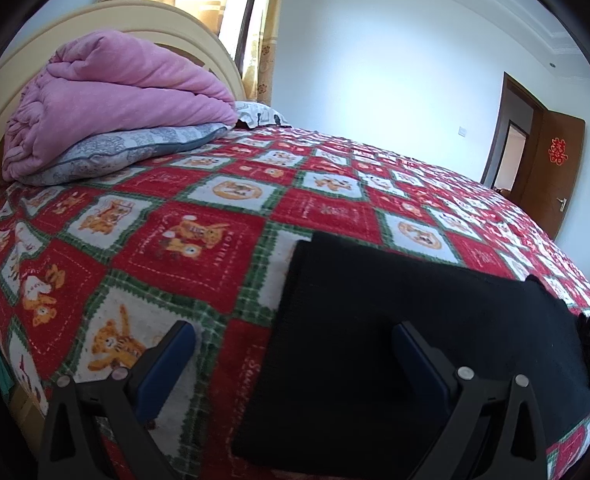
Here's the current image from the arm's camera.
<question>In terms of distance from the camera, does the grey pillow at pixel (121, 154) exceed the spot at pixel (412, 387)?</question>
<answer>yes</answer>
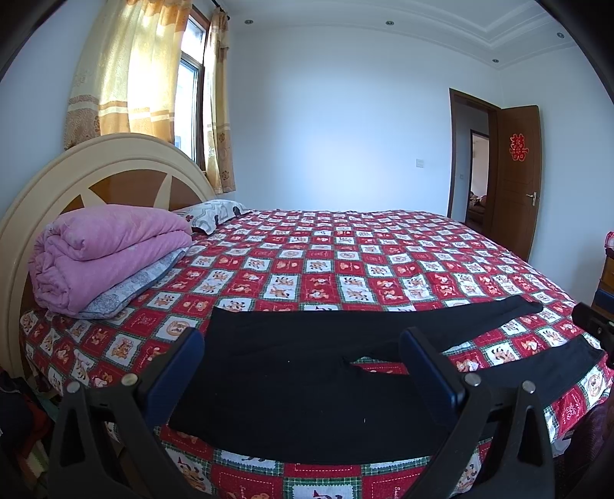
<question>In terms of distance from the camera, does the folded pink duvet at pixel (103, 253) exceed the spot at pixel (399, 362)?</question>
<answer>yes</answer>
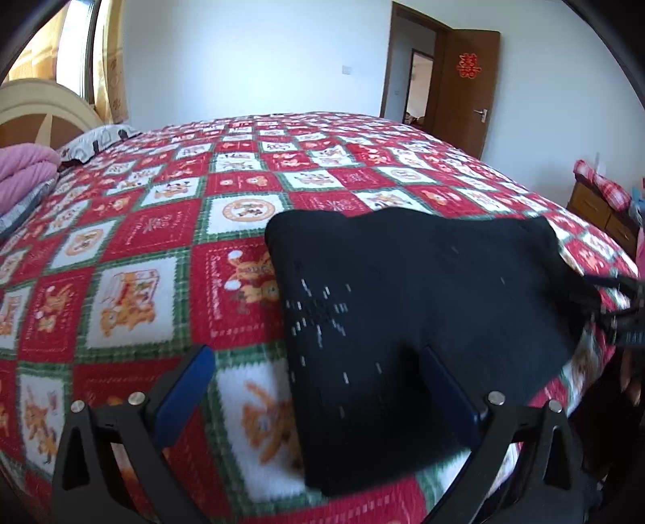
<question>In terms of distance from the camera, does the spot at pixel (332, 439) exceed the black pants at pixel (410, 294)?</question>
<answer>no</answer>
